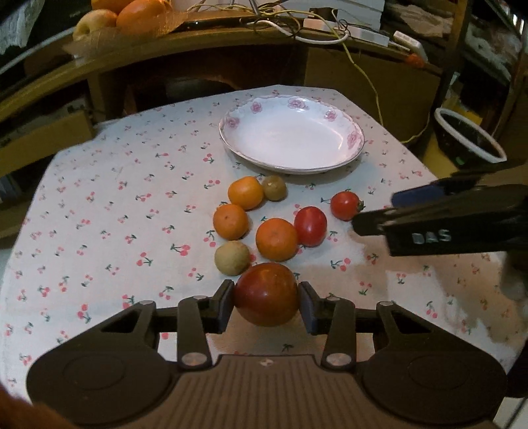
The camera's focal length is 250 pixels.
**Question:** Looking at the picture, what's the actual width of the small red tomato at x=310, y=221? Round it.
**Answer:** I'd put it at 0.03m.

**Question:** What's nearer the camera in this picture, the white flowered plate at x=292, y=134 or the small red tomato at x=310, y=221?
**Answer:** the small red tomato

